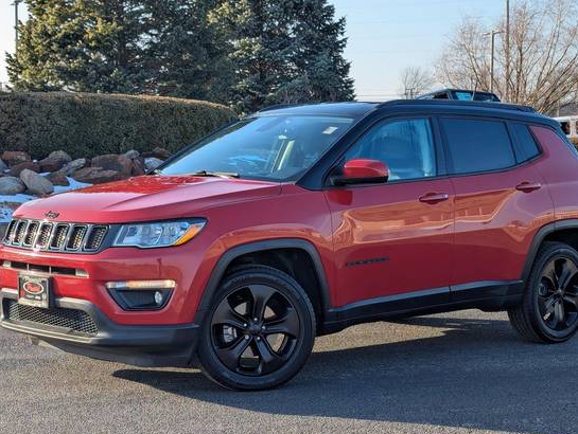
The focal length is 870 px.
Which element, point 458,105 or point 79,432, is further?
point 458,105

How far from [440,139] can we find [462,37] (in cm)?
2711

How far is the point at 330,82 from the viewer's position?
3897 centimetres

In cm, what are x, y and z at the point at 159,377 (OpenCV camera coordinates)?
(-85, 105, 572)

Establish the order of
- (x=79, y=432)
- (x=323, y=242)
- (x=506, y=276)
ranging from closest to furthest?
(x=79, y=432)
(x=323, y=242)
(x=506, y=276)

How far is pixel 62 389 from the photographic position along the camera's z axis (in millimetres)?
5390

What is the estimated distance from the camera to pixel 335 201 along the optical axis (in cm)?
563

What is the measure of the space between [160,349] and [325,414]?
3.30ft

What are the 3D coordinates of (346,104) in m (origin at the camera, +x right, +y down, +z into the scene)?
(0.43, -0.84, 6.51)

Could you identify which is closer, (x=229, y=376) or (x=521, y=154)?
(x=229, y=376)

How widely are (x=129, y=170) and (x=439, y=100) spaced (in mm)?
9270

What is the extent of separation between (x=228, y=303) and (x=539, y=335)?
288 cm

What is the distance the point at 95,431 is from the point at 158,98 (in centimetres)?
1404

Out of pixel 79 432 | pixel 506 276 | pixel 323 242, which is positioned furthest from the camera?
pixel 506 276

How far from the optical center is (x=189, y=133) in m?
18.1

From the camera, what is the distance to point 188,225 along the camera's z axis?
5051mm

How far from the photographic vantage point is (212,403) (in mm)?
5086

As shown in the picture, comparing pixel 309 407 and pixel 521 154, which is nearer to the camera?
pixel 309 407

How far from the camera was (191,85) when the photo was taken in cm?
3326

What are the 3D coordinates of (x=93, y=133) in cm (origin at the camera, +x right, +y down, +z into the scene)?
(-366, -156, 1640)

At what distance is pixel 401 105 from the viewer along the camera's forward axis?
20.6ft

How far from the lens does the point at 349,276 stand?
223 inches

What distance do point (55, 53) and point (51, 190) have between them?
18.7m
